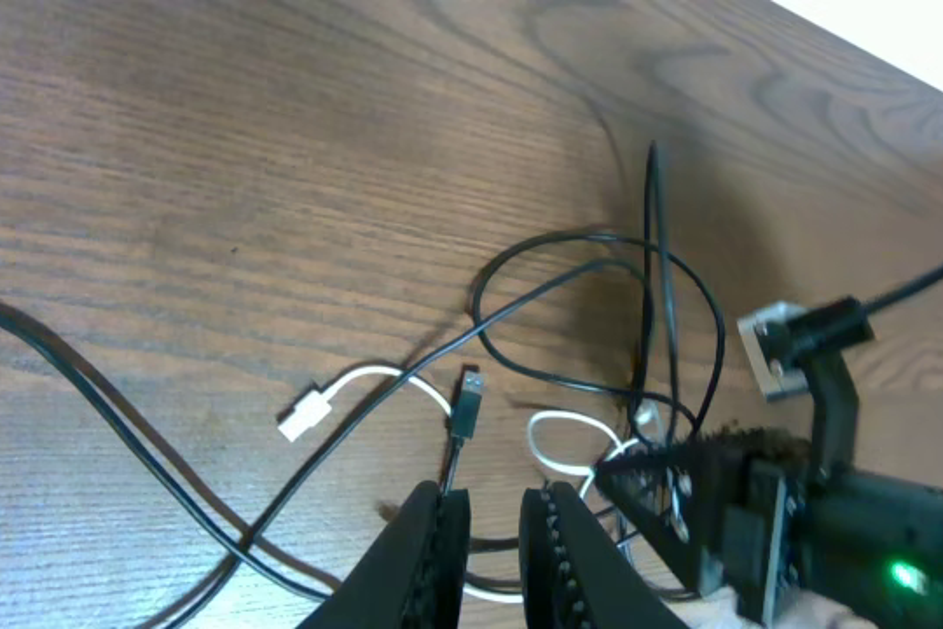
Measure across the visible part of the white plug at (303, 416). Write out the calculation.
Physical size ≈ 2.7 cm
Opposite edges: (285, 435), (323, 397)
Size in pixels = √((323 − 285)² + (435 − 397)²) = 54 px
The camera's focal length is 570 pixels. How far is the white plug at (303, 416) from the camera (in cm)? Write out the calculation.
Depth = focal length × physical size ÷ size in pixels = 570 × 2.7 ÷ 54 = 28.5 cm
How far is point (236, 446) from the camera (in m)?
0.283
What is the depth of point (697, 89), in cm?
45.7
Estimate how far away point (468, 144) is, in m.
0.353
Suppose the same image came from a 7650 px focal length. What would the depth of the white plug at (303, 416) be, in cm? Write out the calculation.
Depth = focal length × physical size ÷ size in pixels = 7650 × 2.7 ÷ 54 = 382.5 cm
